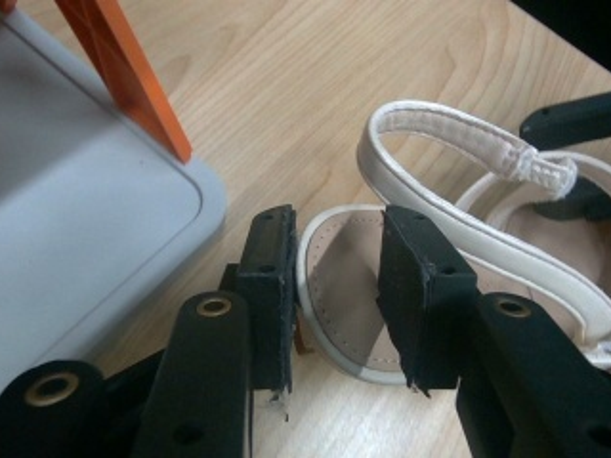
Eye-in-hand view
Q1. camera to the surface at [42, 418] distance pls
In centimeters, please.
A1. 5.2 cm

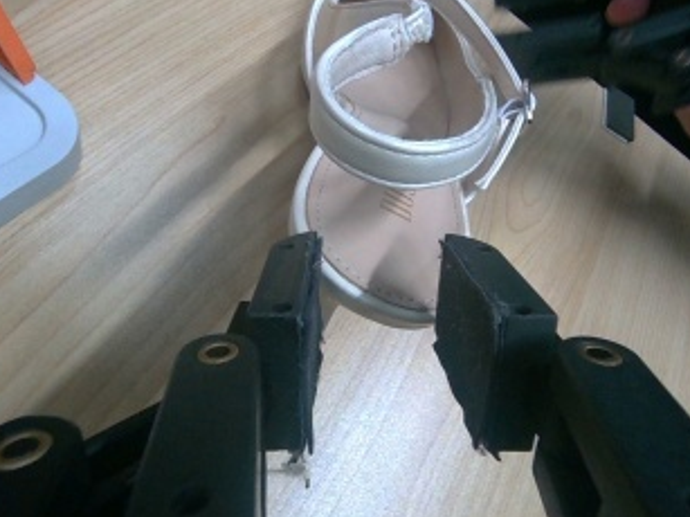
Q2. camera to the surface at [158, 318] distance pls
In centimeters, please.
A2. 15.3 cm

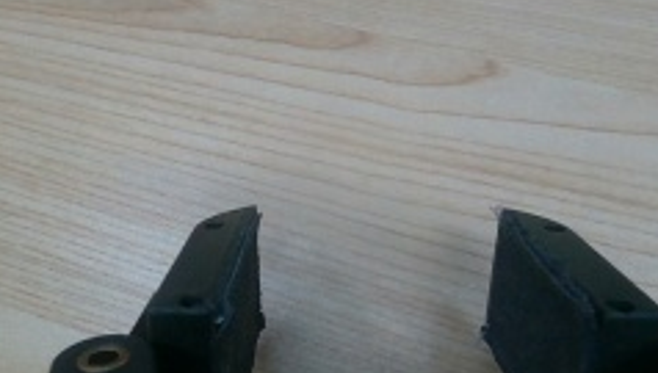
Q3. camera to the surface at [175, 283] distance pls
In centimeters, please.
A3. 7.5 cm

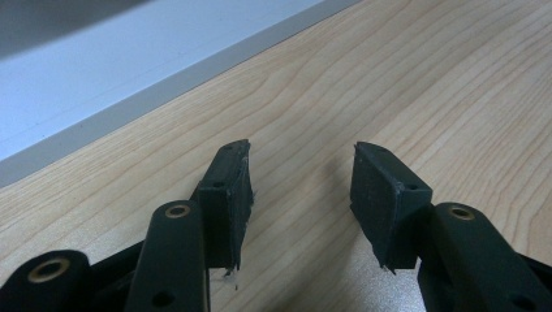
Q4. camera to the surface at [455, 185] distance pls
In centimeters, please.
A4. 11.2 cm

